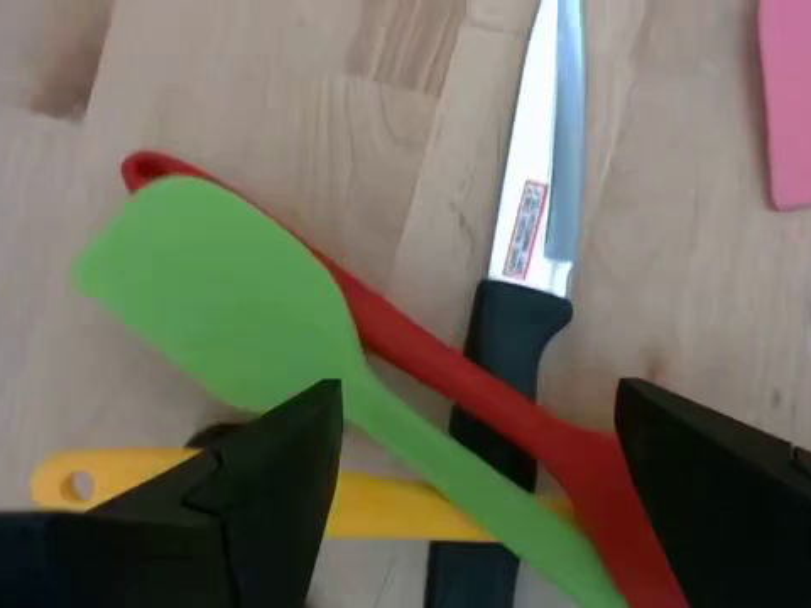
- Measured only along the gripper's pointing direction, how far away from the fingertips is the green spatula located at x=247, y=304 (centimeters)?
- The green spatula located at x=247, y=304: 1.8 cm.
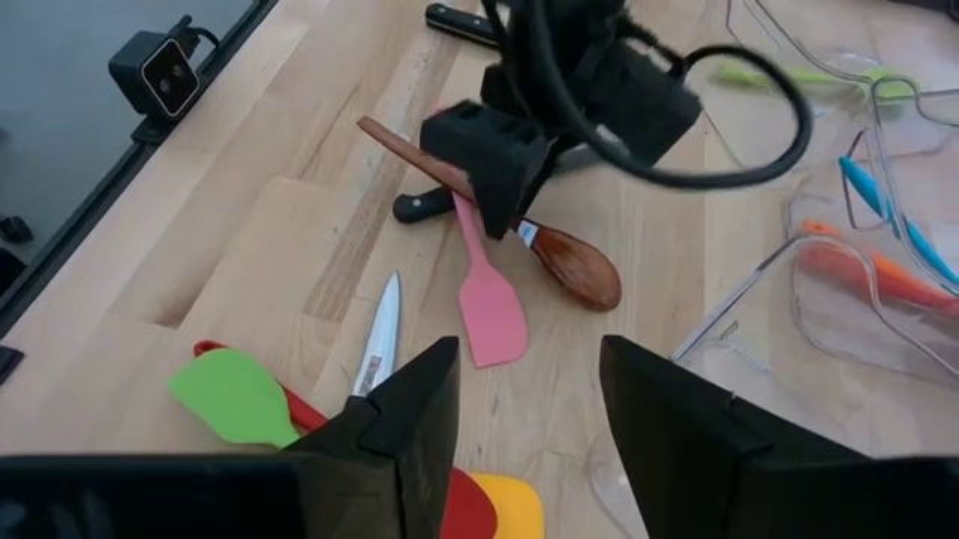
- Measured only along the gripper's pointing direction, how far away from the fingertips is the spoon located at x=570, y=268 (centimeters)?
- The spoon located at x=570, y=268: 20.9 cm.
